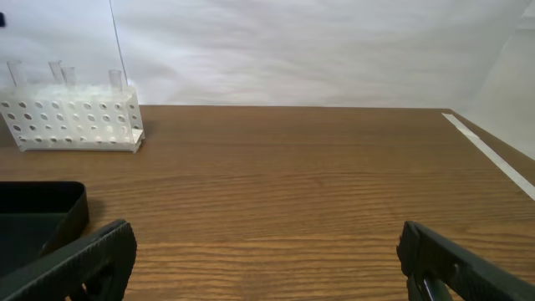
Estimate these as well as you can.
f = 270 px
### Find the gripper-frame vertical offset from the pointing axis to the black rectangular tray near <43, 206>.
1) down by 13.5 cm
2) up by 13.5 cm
1

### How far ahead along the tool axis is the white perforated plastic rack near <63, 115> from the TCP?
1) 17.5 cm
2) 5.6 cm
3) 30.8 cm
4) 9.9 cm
3

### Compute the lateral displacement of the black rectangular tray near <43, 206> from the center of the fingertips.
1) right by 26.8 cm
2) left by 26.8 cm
2

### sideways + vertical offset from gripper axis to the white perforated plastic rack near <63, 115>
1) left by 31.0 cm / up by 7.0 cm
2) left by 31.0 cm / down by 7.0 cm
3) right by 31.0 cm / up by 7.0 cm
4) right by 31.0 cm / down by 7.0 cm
2

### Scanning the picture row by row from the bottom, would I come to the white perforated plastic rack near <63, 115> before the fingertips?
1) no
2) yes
1

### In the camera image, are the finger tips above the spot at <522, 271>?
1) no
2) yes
2

